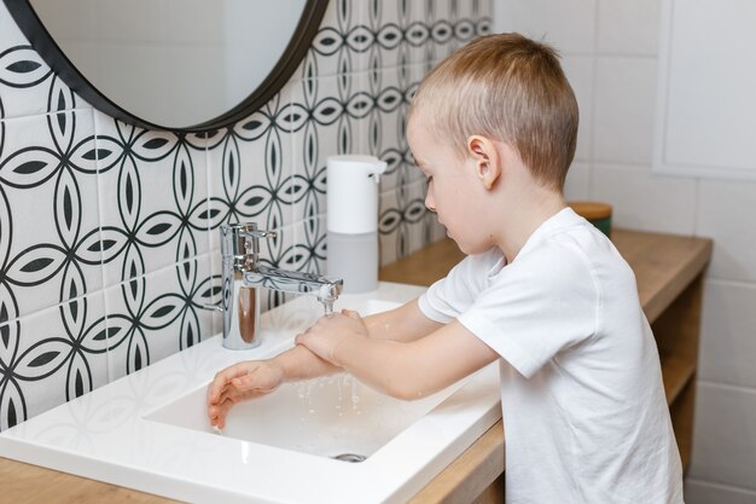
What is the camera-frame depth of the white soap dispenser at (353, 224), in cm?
160.4
